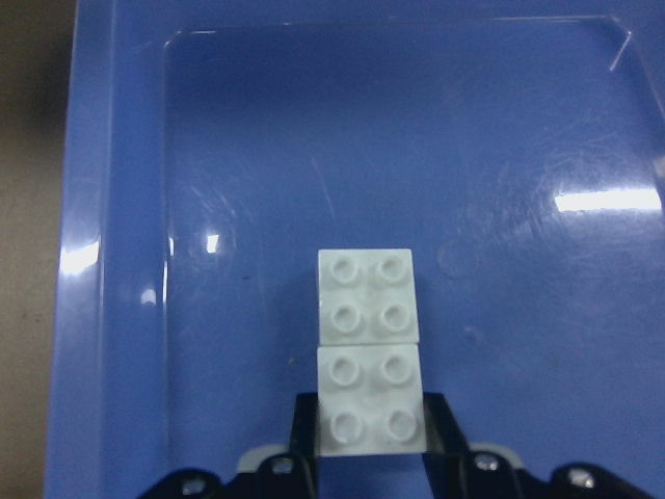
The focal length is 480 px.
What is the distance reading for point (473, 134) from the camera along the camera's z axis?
0.668ft

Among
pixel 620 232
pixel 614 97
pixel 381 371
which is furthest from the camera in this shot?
pixel 614 97

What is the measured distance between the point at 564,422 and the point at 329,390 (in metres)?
0.086

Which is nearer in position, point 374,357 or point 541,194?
point 374,357

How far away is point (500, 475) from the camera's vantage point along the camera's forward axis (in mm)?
107

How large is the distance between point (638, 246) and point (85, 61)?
22.0 cm

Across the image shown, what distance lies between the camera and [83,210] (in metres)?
0.151

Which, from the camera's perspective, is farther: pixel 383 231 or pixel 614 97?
pixel 614 97

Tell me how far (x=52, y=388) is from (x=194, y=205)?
79mm

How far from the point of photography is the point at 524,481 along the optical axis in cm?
11.1

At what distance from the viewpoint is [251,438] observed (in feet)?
0.520

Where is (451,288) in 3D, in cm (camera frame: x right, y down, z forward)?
(4.2, 1.6, 18.0)

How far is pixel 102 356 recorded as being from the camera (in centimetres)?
13.9

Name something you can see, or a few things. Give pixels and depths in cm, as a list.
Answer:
- blue tray [113,312]: 14.7 cm

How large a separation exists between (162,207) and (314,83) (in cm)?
8.2

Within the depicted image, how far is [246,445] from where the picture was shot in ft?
0.517

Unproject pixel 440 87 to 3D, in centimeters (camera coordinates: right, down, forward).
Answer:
(4.4, -6.9, 21.0)

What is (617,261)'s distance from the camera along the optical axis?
7.43 inches
